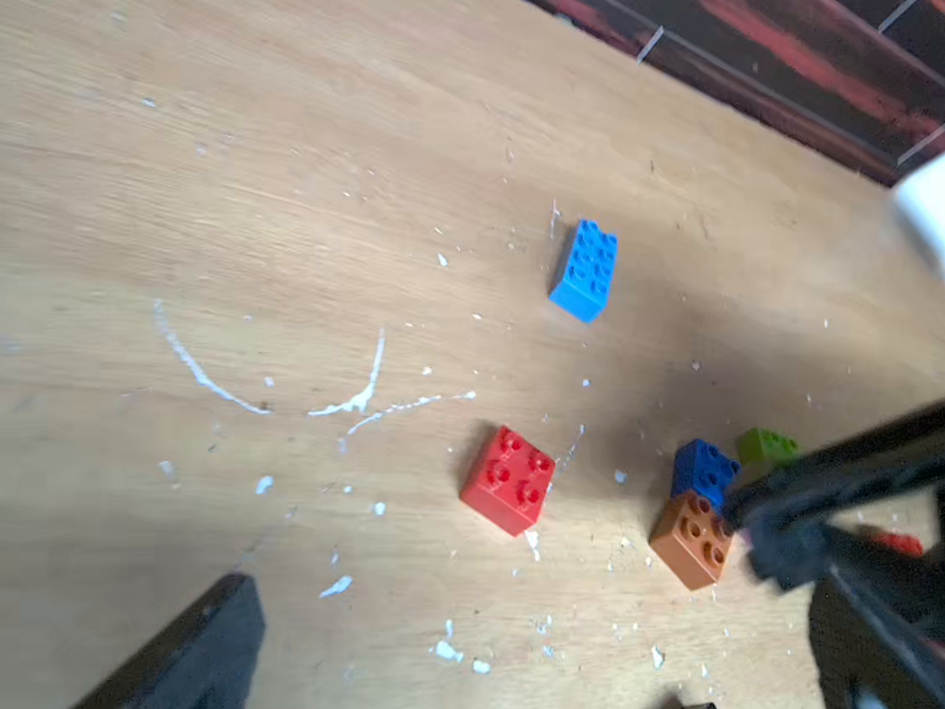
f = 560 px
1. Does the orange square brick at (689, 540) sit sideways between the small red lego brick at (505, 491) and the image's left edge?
No.
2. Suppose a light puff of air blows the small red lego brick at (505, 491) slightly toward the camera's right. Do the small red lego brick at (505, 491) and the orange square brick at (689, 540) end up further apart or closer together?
Closer together.
